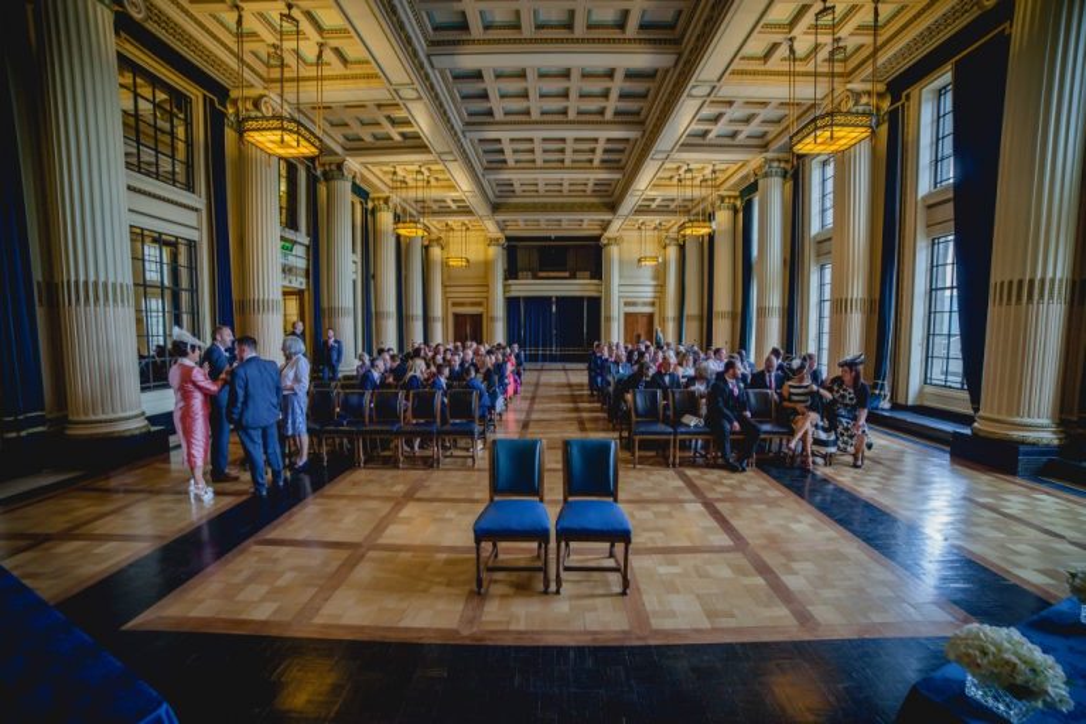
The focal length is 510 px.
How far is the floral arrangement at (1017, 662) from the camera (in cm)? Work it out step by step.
Edge pixels: (945, 649), (1073, 702)
Actual span: about 39.7 cm
Apparent span = sqrt((1073 - 945)^2 + (702 - 649)^2) = 139 px
Depth = focal length * actual span / apparent span = 510 * 39.7 / 139 = 145.7 cm
